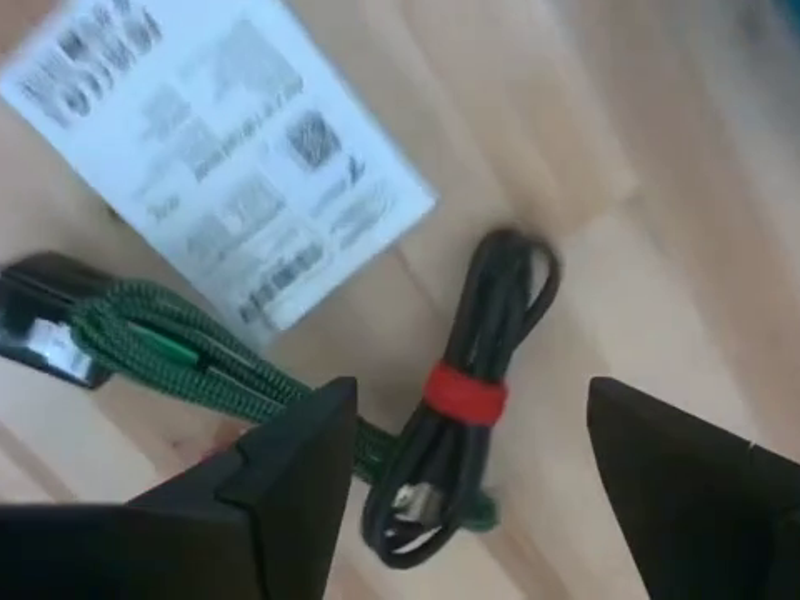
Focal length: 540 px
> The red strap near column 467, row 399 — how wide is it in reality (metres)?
0.015 m
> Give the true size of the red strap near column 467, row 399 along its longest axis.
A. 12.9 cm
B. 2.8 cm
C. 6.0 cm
B. 2.8 cm
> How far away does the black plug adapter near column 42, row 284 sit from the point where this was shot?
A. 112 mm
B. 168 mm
B. 168 mm
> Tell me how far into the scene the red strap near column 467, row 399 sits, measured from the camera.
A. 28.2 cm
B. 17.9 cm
B. 17.9 cm
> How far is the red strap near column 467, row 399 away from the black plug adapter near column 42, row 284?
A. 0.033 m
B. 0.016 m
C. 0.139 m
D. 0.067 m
C. 0.139 m
